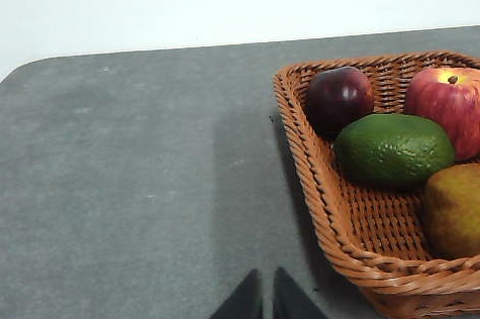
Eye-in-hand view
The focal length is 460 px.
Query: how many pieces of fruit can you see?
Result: there are four pieces of fruit.
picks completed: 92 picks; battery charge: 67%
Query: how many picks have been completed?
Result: 92 picks
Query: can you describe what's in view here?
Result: a woven brown basket holding some fruit sits on the right side of a gray surface. the rest of the surface is empty, and the dark tips of the gripper show at the bottom edge.
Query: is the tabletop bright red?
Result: no, the tabletop is gray.
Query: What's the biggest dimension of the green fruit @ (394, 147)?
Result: 0.085 m
